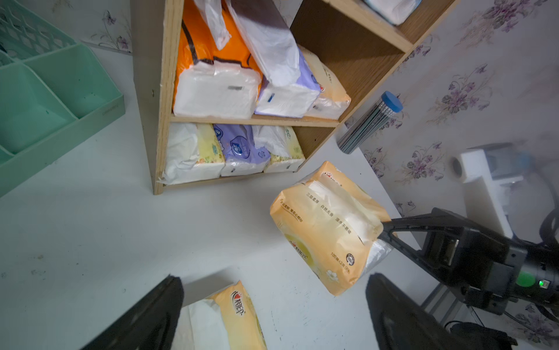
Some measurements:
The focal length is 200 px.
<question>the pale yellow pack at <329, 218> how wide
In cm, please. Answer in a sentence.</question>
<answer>From the image, the width of the pale yellow pack at <329, 218> is estimated at 11 centimeters.</answer>
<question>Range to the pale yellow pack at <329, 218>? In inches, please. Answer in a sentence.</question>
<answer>From the viewpoint of this photo, the pale yellow pack at <329, 218> is 9 inches away.</answer>
